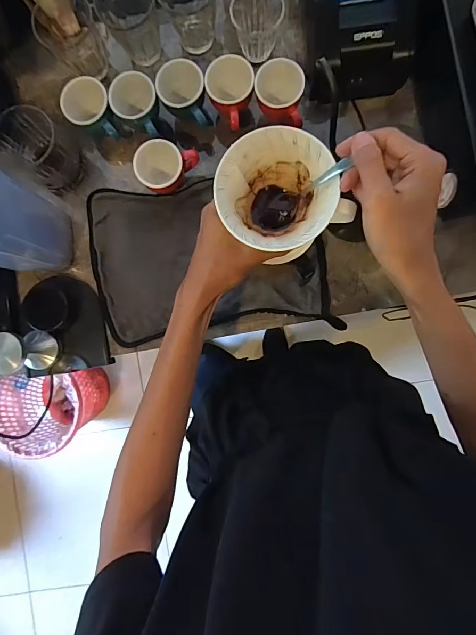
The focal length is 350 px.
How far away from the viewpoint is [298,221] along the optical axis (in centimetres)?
36.5

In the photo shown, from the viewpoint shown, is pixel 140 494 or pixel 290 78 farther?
pixel 290 78

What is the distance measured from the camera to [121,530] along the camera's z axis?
1.038 feet

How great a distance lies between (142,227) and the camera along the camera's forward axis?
50.9 cm

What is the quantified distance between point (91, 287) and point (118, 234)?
0.087 meters

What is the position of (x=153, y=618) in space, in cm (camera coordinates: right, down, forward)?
(-5.8, 20.4, 23.8)

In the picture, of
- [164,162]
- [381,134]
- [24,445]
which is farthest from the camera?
[24,445]

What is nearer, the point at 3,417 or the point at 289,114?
the point at 289,114

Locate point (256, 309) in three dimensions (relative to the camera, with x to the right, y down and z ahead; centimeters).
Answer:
(2.7, -1.2, 50.4)

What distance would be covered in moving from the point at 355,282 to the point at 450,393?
0.686 feet

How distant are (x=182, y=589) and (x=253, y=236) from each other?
0.958ft

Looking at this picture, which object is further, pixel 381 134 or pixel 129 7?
pixel 129 7

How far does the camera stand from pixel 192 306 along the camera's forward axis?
35.6 cm

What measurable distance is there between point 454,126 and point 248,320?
0.349 m

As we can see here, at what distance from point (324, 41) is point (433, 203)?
12.16 inches

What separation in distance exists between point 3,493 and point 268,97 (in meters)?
1.815

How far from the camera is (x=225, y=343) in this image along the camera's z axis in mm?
1444

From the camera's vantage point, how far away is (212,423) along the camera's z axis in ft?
1.573

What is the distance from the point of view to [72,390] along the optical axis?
1150mm

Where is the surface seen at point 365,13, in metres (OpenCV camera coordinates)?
(0.153, -0.366, 0.423)

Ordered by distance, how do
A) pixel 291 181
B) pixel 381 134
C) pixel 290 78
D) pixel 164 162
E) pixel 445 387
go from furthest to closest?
pixel 164 162 > pixel 290 78 > pixel 291 181 > pixel 445 387 > pixel 381 134

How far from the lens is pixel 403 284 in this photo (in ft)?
0.967

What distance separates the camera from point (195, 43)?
508mm
